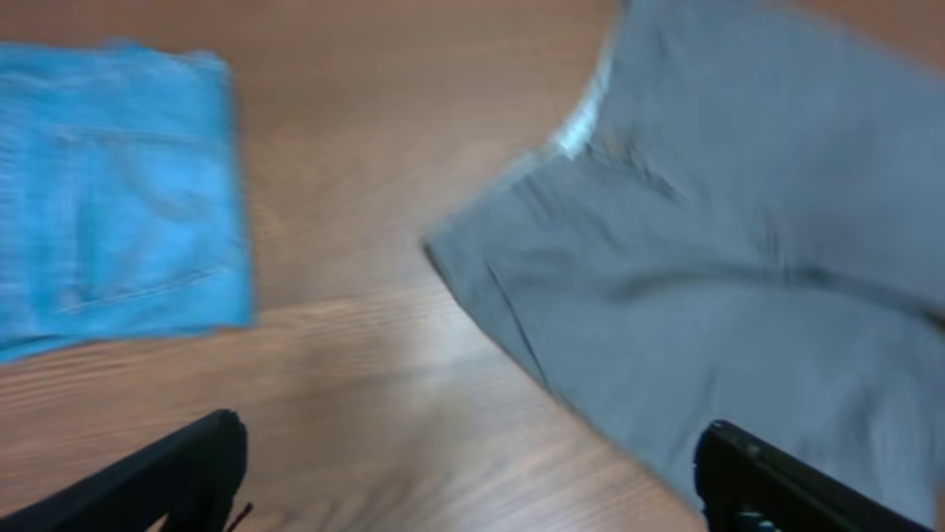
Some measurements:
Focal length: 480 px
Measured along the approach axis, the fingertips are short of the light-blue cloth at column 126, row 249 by 10.6 in.
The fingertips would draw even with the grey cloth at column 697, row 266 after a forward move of 13.8 in.
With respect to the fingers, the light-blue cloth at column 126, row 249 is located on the left.
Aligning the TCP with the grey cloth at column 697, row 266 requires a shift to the right.
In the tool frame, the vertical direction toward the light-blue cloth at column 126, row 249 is down.
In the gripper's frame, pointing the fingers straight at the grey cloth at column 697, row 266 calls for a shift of 8.6 in right and 5.3 in down.
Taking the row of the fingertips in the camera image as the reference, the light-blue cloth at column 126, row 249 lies above it.
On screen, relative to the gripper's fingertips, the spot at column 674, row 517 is lower.
